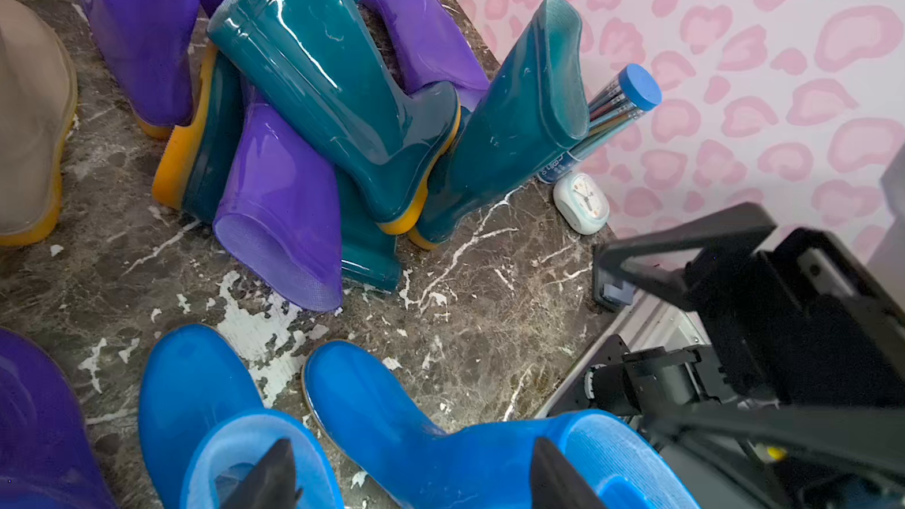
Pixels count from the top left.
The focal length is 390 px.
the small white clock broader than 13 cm No.
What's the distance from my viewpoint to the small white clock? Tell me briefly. Somewhere near 67.1 cm.
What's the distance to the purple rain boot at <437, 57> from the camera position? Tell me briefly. I'd say 58.5 cm.
